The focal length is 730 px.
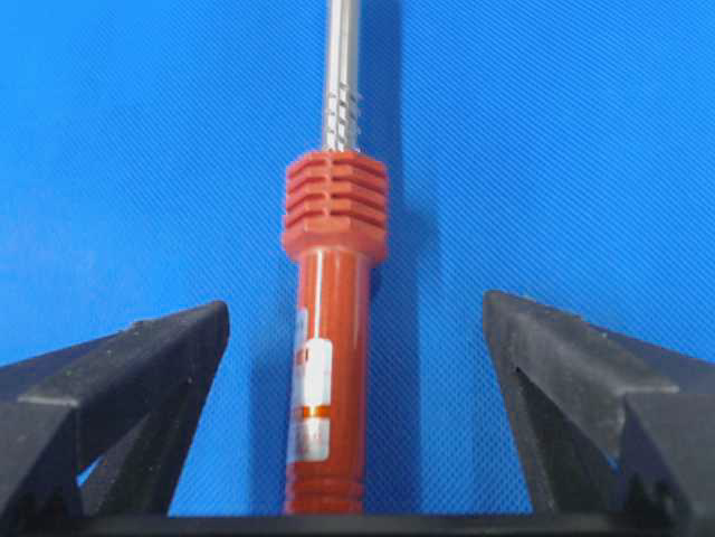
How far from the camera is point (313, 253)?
126mm

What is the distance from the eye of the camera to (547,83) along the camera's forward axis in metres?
0.159

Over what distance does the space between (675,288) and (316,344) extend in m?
0.068

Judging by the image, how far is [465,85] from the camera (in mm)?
163

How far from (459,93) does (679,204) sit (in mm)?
53

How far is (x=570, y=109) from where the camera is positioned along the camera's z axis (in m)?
0.155

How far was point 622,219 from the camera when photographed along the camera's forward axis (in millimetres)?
143

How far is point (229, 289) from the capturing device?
0.504 feet

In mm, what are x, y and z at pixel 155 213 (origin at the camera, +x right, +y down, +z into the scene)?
(-45, -15, 165)

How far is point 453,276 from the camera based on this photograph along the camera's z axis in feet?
0.482

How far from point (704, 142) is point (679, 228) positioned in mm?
20

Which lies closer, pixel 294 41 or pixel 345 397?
pixel 345 397

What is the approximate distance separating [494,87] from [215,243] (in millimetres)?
71

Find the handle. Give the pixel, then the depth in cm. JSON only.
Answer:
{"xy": [330, 370], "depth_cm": 12.6}

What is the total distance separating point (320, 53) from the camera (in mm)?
172

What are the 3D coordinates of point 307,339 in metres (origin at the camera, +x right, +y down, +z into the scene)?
(-0.007, 0.010, 0.120)
